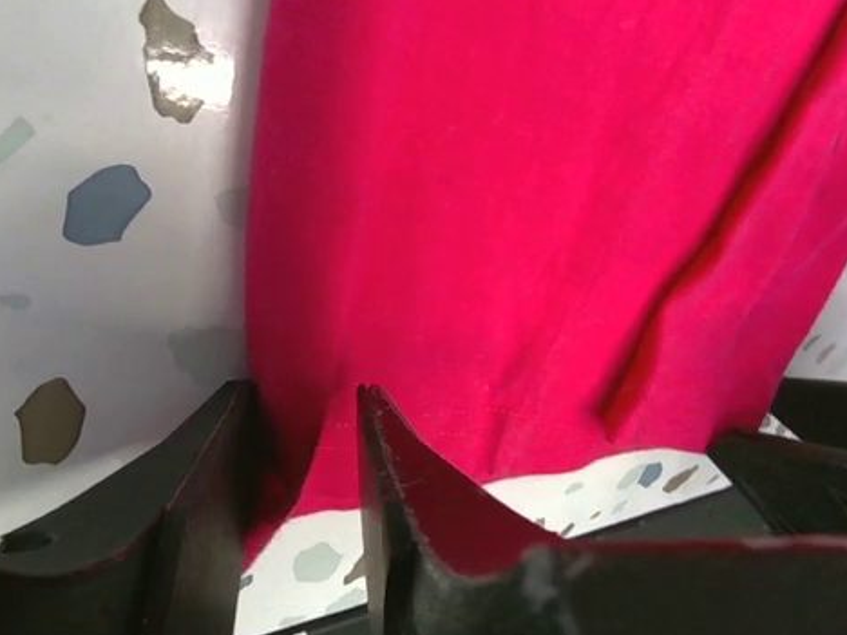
Q: Left or right of the gripper: the red cloth at <580, 149>?
A: right
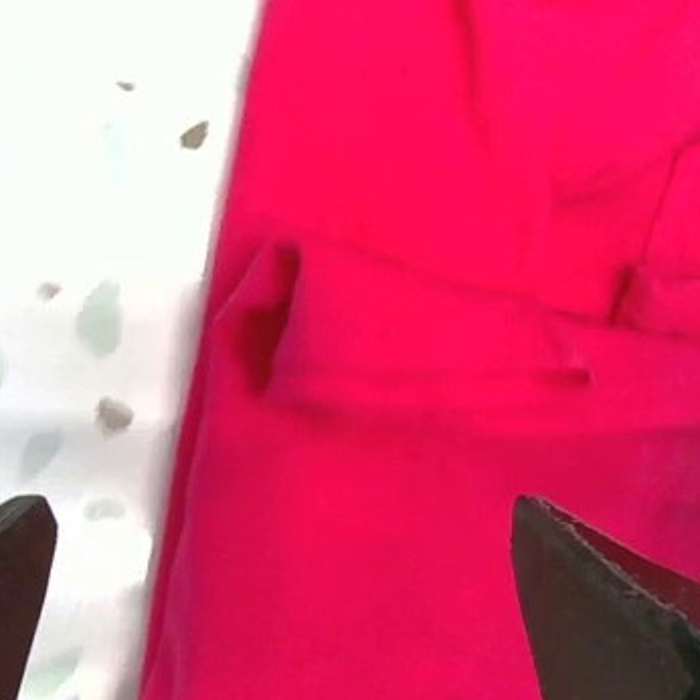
Q: Left or right of the gripper: the red cloth at <518, 98>?
A: right
